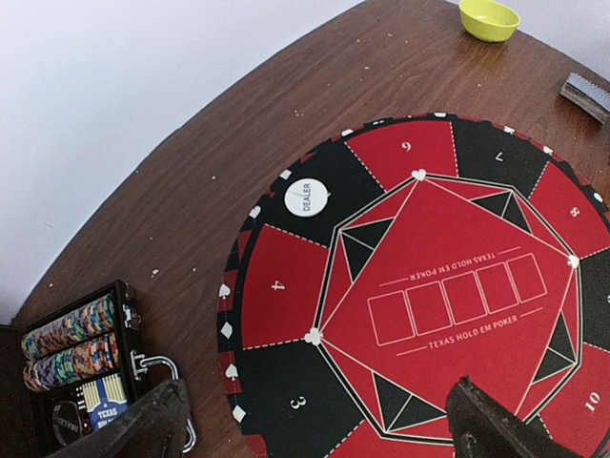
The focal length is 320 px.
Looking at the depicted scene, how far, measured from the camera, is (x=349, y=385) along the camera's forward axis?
0.869ft

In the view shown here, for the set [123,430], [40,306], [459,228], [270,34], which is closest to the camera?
[123,430]

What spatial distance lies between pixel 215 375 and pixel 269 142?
0.285 metres

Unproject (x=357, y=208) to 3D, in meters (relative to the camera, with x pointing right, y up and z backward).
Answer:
(0.046, 0.032, -0.337)

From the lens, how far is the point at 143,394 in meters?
0.268

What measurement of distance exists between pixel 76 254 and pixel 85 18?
0.323 meters

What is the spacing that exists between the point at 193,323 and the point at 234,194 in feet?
0.519

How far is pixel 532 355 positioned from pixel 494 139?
257mm

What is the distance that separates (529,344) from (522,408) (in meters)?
0.062

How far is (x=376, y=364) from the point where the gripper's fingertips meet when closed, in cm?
19.4

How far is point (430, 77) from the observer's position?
0.411 meters

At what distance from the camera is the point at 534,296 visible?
0.871ft

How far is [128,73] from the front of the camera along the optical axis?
1.131 feet

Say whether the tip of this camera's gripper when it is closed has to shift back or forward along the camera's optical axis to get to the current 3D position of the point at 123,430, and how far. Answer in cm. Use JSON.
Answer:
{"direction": "back", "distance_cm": 3.4}

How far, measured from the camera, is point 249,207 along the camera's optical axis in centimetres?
36.2

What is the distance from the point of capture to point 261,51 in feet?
1.559

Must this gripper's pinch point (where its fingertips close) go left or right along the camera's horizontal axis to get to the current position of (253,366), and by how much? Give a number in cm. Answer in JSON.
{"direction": "left", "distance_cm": 5.9}

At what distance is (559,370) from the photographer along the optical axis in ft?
0.755

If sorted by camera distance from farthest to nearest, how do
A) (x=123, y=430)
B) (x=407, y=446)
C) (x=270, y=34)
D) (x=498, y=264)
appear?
1. (x=270, y=34)
2. (x=498, y=264)
3. (x=407, y=446)
4. (x=123, y=430)

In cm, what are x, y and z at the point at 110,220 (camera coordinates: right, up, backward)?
(-29.2, 2.5, -39.6)

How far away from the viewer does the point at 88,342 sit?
0.929ft

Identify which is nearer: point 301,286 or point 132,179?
point 301,286

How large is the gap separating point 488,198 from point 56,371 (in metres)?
0.530

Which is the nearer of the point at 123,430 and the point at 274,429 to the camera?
the point at 123,430

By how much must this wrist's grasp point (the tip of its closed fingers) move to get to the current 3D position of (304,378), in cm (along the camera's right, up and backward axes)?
(-1.0, -7.5, -18.0)

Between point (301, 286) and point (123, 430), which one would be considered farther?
point (301, 286)

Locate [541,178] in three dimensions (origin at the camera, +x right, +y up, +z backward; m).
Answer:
(0.274, 0.072, -0.315)
